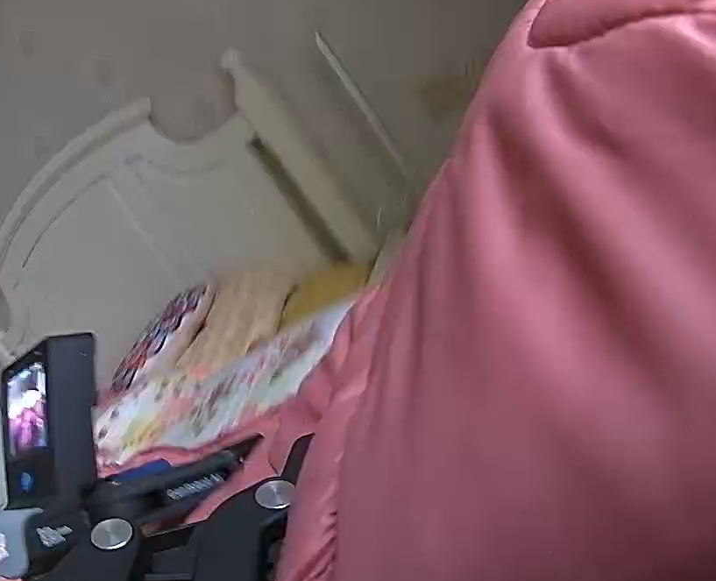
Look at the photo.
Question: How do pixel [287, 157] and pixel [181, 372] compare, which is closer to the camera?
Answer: pixel [181, 372]

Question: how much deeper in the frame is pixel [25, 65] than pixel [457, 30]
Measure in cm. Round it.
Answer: 24

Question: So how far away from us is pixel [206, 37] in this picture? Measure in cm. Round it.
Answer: 113

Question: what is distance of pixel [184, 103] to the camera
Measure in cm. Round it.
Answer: 121

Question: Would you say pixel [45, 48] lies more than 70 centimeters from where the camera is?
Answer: yes

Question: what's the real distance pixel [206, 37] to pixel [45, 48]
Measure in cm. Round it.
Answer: 54

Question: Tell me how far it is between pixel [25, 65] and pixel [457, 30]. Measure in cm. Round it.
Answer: 121

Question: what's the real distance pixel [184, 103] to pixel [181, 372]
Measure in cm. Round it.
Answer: 78

